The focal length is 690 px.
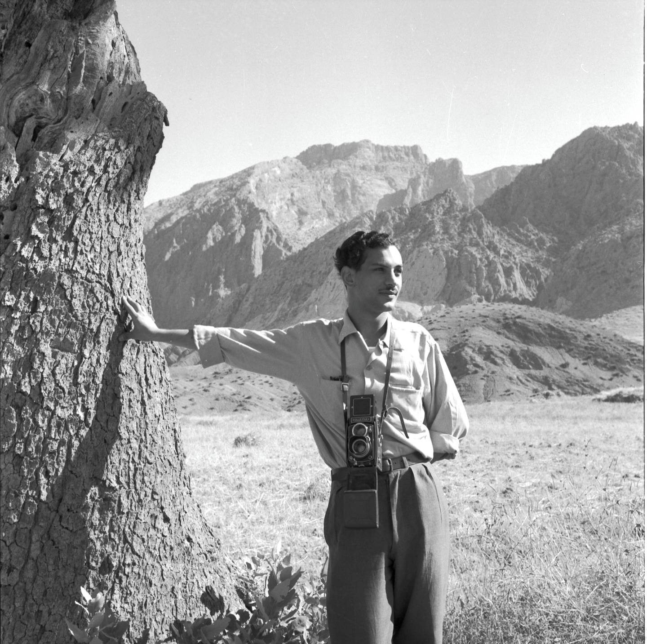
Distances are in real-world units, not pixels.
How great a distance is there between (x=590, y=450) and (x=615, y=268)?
56.0 meters

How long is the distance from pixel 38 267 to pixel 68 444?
0.64 m

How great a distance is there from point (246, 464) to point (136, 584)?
5.68m

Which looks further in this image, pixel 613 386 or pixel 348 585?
pixel 613 386

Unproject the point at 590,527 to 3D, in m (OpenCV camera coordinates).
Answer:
(1.84, 1.42, 4.75)

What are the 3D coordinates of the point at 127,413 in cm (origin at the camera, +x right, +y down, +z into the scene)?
(-74, 35, 262)

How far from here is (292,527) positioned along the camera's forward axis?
5281 mm

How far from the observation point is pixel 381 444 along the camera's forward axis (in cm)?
210

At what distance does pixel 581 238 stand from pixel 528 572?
75.9m

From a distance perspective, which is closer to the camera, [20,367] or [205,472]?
[20,367]

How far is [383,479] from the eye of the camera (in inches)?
82.1

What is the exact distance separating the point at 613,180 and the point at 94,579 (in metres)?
81.6

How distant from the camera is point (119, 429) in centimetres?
258

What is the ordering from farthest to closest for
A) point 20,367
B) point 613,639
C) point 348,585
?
1. point 613,639
2. point 20,367
3. point 348,585

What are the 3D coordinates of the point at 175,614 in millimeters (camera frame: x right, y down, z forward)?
(-574, 1129, 2666)

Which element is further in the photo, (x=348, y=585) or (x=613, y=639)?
(x=613, y=639)

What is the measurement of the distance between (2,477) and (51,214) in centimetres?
94

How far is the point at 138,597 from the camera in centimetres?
257

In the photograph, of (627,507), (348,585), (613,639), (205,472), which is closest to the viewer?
(348,585)

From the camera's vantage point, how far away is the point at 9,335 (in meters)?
2.38

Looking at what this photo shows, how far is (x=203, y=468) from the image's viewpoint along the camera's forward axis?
25.7 ft

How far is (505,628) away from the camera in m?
3.01

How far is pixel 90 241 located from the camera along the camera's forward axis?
102 inches
